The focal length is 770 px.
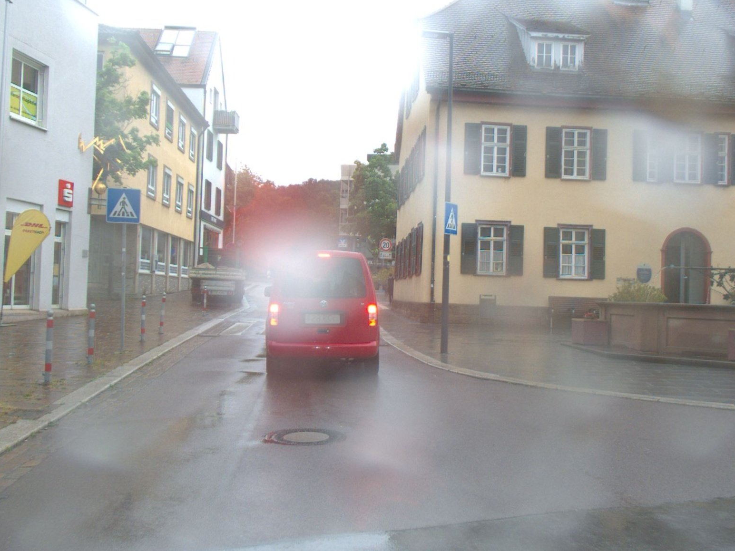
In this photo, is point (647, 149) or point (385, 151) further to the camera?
point (385, 151)

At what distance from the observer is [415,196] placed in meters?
28.7

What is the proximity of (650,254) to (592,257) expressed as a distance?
5.96 ft

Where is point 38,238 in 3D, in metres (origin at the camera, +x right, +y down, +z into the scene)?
(-7.84, -0.83, 18.45)

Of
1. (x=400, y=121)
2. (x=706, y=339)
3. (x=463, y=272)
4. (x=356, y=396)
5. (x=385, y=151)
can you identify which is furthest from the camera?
(x=385, y=151)

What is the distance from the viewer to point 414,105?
98.4 ft

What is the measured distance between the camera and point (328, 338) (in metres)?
11.1

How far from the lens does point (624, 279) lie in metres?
24.6

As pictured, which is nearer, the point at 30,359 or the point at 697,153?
the point at 30,359

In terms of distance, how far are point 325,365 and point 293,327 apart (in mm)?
701

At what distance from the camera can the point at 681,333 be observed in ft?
47.3

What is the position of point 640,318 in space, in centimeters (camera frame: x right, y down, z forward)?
(538, 81, 1507)

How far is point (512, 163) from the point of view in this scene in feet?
80.6

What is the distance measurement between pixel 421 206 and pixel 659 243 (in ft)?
25.8

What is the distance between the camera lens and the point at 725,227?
24.8 meters

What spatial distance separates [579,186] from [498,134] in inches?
203

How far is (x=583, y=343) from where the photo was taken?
1681cm

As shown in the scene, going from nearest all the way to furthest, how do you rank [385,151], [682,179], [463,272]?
[463,272] < [682,179] < [385,151]

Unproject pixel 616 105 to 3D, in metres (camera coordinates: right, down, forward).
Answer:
(7.98, -5.19, 24.41)

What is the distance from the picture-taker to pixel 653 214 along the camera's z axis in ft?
81.2

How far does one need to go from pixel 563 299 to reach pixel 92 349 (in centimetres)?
1638

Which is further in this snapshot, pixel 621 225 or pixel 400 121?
pixel 400 121

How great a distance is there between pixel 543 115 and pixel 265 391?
17.3 metres
